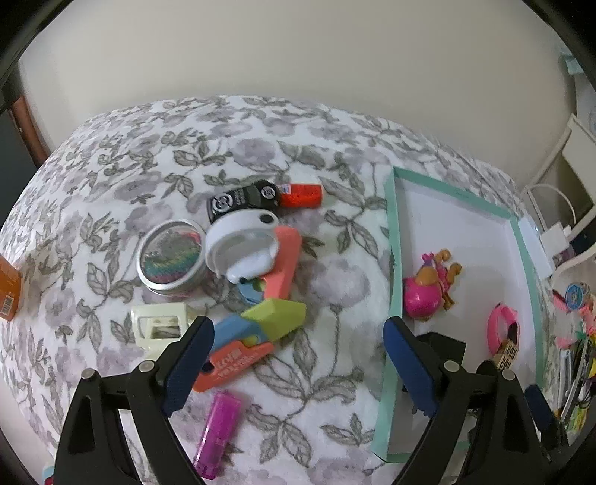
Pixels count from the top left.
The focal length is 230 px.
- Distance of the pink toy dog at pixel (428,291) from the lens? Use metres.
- 0.155 meters
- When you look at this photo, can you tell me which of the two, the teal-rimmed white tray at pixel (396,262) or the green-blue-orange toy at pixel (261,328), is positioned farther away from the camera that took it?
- The teal-rimmed white tray
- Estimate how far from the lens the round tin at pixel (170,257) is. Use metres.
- 0.169 meters
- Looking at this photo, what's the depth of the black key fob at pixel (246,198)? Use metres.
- 0.198 meters
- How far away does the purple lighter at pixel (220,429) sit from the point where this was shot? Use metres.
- 0.125 meters
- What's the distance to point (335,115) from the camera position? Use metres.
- 0.348 meters
